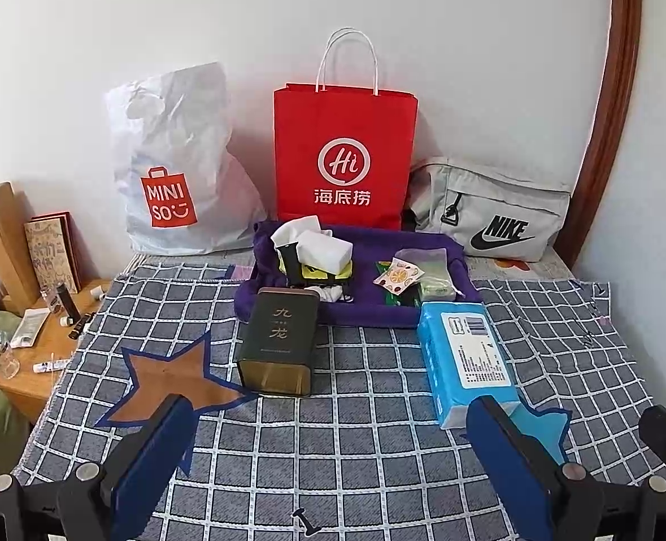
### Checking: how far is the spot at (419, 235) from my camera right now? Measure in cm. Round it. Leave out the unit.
62

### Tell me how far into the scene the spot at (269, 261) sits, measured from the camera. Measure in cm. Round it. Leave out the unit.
55

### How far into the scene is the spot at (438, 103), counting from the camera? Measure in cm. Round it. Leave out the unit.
61

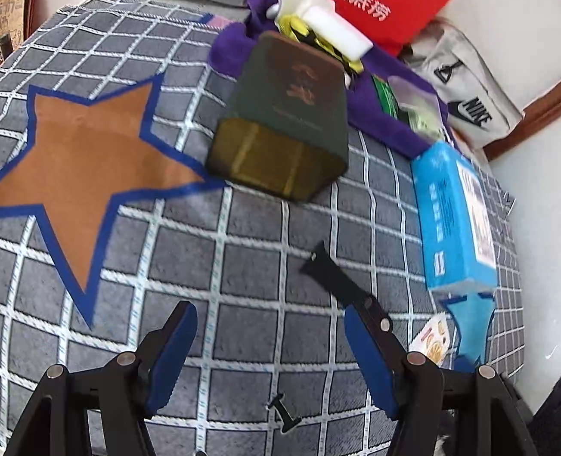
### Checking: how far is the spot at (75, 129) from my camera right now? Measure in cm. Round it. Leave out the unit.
14

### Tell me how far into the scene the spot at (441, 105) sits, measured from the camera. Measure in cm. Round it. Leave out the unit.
36

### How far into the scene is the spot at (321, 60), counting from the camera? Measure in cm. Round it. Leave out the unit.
18

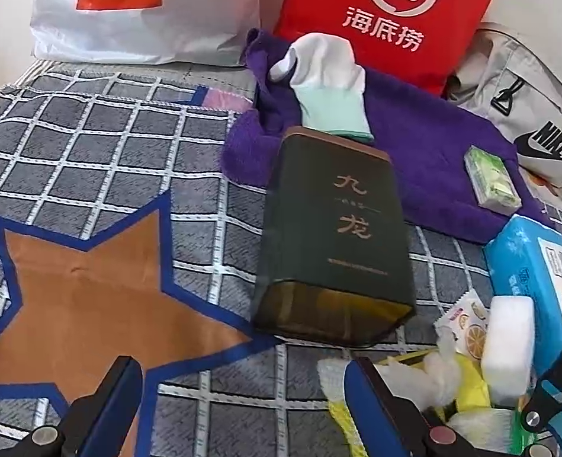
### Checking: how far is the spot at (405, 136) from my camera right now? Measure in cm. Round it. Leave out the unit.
39

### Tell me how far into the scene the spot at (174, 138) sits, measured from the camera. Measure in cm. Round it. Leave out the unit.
28

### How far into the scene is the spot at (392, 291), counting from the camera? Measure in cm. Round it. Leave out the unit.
17

